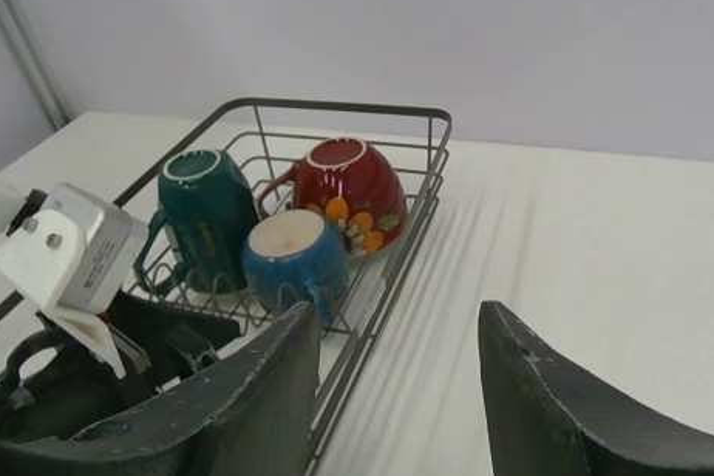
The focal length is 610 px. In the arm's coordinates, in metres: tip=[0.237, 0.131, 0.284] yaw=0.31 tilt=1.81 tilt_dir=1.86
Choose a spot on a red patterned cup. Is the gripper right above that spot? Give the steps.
Red patterned cup: pixel (342, 180)
Spot straight below the gripper: below the picture
Gap right in the picture ≈ -0.069 m
Gap up in the picture ≈ 0.342 m
Picture right, in the arm's axes = (cos(yaw), sin(yaw)) = (cos(0.31), sin(0.31)) = (0.952, 0.305)
Picture up, in the arm's axes = (-sin(yaw), cos(yaw)) = (-0.305, 0.952)
Move = gap right × picture right + gap up × picture up = -0.069 × (0.952, 0.305) + 0.342 × (-0.305, 0.952) = (-0.170, 0.305) m
Target = tip + move = (0.237, 0.131) + (-0.170, 0.305) = (0.067, 0.436) m
Length of the move = √((-0.170)² + 0.305²) = 0.349 m
Lined up (within 0.02 m)? 0.349 ≥ 0.02, so no
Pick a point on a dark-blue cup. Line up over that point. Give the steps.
Dark-blue cup: pixel (294, 260)
Spot straight below the gripper: below the picture
Gap right in the picture ≈ -0.101 m
Gap up in the picture ≈ 0.255 m
Picture right, in the arm's axes = (cos(yaw), sin(yaw)) = (cos(0.31), sin(0.31)) = (0.952, 0.305)
Picture up, in the arm's axes = (-sin(yaw), cos(yaw)) = (-0.305, 0.952)
Move = gap right × picture right + gap up × picture up = -0.101 × (0.952, 0.305) + 0.255 × (-0.305, 0.952) = (-0.174, 0.212) m
Target = tip + move = (0.237, 0.131) + (-0.174, 0.212) = (0.063, 0.343) m
Length of the move = √((-0.174)² + 0.212²) = 0.274 m
Already lined up (within 0.02 m)? 0.274 ≥ 0.02, so no
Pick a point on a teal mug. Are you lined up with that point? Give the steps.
Teal mug: pixel (207, 217)
Spot straight below the gripper: below the picture
Gap right in the picture ≈ -0.173 m
Gap up in the picture ≈ 0.292 m
Picture right, in the arm's axes = (cos(yaw), sin(yaw)) = (cos(0.31), sin(0.31)) = (0.952, 0.305)
Picture up, in the arm's axes = (-sin(yaw), cos(yaw)) = (-0.305, 0.952)
Move = gap right × picture right + gap up × picture up = -0.173 × (0.952, 0.305) + 0.292 × (-0.305, 0.952) = (-0.254, 0.225) m
Target = tip + move = (0.237, 0.131) + (-0.254, 0.225) = (-0.017, 0.356) m
Length of the move = √((-0.254)² + 0.225²) = 0.339 m
Lined up (within 0.02 m)? 0.339 ≥ 0.02, so no
